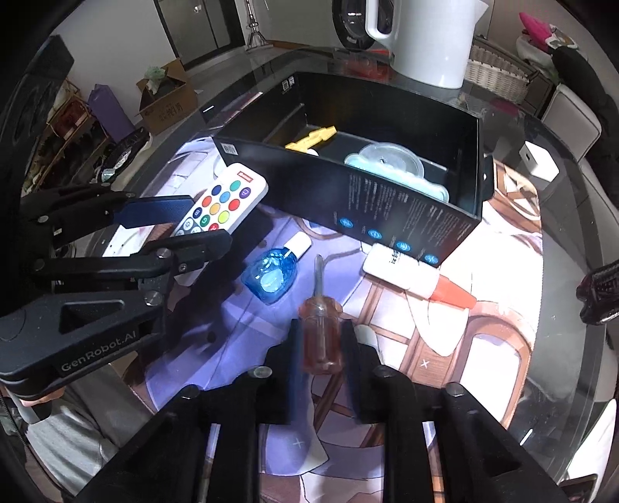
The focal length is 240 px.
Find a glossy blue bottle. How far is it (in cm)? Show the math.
Pixel: (271, 273)
Edge pixels: (253, 293), (309, 237)
Size in pixels = √((309 − 253)² + (293 − 237)²) = 79 px
Actual size ≈ 5.6 cm
Distance from the camera = focal length × actual size / size in pixels = 240 × 5.6 / 79 = 17.0 cm
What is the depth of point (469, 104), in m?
0.261
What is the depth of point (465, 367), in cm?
13.7
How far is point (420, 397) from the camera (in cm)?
6.6
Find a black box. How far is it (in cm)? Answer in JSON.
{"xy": [338, 196], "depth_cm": 13.9}
